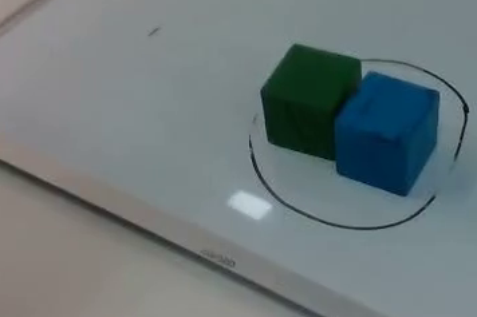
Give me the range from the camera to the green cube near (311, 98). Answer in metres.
0.488 metres.

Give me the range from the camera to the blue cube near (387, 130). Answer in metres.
0.467 metres.

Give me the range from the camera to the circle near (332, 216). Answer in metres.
0.490 metres.

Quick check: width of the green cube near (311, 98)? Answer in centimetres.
5.0 centimetres.

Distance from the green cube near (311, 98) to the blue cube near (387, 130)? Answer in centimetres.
5.4 centimetres.

